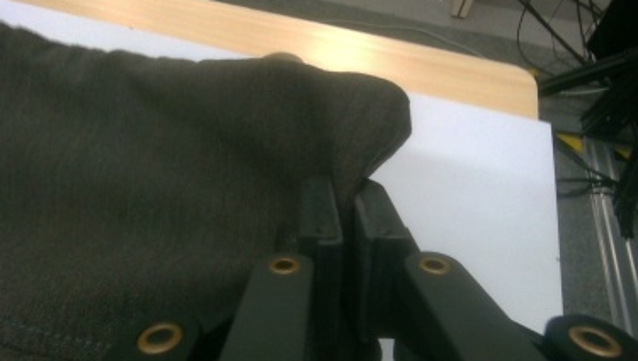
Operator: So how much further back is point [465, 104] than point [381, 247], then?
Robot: Approximately 26.1 cm.
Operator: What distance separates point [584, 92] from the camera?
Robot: Close to 126.2 cm.
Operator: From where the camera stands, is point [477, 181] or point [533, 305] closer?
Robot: Point [533, 305] is the nearer one.
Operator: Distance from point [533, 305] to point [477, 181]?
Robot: Approximately 9.6 cm.
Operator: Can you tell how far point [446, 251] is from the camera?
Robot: That's 26.1 cm.
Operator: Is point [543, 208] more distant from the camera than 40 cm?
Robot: no
